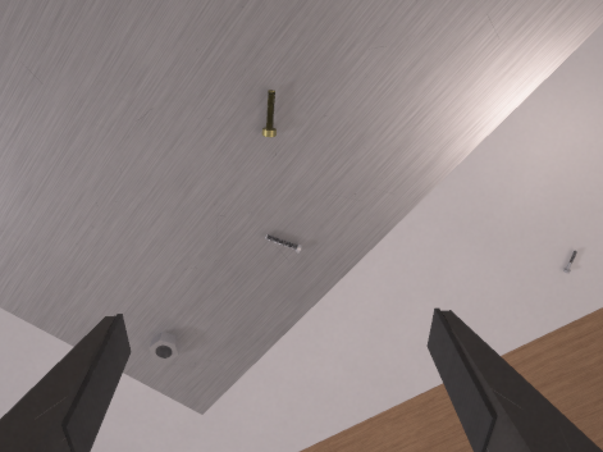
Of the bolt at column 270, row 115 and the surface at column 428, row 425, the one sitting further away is the surface at column 428, row 425.
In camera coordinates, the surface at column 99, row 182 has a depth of 14 inches.
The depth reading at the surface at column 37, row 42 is 13 inches.
